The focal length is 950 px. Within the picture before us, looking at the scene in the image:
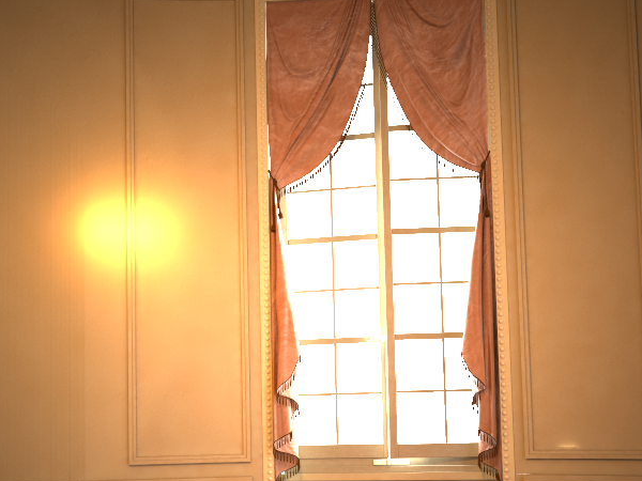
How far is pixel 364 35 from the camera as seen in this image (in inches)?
227

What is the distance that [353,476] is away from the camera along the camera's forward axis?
18.0 feet

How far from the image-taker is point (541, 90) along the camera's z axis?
5323mm

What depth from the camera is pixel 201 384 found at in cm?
547

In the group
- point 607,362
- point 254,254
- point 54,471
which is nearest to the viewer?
point 607,362

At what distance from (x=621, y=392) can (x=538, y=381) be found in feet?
1.45

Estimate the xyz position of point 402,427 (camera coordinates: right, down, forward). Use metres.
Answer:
(0.47, 1.08, 5.41)

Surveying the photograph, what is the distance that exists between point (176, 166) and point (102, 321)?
1017 mm

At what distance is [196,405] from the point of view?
5.44 metres

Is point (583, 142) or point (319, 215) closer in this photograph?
point (583, 142)

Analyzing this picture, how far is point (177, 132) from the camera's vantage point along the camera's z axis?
573cm

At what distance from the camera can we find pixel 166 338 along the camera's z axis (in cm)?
550

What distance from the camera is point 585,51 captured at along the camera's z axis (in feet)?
17.1

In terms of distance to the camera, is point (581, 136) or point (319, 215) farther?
point (319, 215)

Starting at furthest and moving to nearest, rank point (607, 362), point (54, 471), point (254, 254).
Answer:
point (254, 254) > point (54, 471) > point (607, 362)

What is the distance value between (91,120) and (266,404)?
1955 mm

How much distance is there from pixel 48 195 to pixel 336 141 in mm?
1699

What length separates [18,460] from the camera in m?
5.16

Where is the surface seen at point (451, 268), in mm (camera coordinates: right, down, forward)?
(759, 168, 5563)

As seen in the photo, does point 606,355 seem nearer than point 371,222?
Yes

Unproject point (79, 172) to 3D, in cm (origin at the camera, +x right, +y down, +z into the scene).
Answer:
(-140, -39, 557)

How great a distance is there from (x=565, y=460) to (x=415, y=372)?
1.00 meters

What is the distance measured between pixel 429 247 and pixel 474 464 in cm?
129
